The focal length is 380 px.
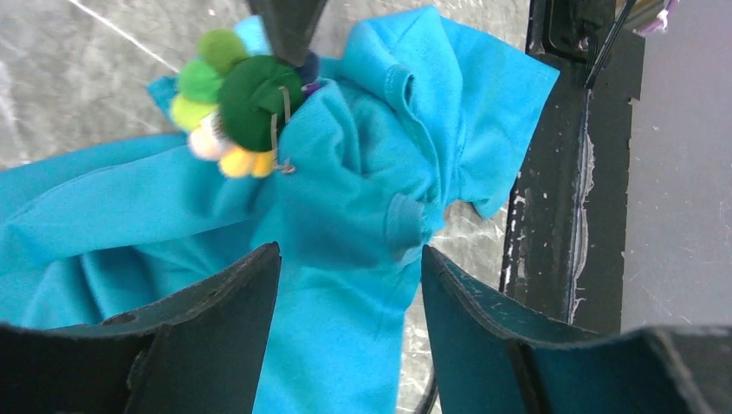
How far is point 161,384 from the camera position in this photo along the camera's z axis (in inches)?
2.44

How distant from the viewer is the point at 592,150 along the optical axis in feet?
1.079

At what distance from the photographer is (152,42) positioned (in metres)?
0.246

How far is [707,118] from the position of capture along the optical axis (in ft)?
1.236

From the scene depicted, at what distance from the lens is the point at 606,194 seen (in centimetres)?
33.0

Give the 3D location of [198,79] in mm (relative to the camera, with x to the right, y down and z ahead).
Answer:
(-65, -49, 144)

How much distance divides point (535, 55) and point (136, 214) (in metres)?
0.329

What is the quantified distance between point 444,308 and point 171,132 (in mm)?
218

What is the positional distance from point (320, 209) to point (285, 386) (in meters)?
0.133

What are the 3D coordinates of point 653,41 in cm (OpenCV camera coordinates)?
(28.4, -16.4, 36.6)

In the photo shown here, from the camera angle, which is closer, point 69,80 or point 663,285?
point 69,80

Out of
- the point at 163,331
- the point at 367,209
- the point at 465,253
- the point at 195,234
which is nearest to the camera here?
the point at 163,331

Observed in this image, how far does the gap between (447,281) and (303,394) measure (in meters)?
0.177

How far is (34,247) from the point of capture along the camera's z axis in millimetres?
189

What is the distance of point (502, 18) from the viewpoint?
323 mm

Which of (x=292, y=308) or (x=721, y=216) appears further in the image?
(x=721, y=216)

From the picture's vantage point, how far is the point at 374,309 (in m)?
0.260

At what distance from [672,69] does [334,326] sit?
410mm

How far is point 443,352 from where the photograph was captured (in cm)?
10.4

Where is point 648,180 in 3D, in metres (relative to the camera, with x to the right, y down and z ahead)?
(0.263, -0.025, 0.345)

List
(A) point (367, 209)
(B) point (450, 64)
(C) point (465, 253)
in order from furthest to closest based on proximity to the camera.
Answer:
(C) point (465, 253) > (B) point (450, 64) > (A) point (367, 209)

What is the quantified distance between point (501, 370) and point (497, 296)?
0.113ft

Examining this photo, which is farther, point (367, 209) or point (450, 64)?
point (450, 64)
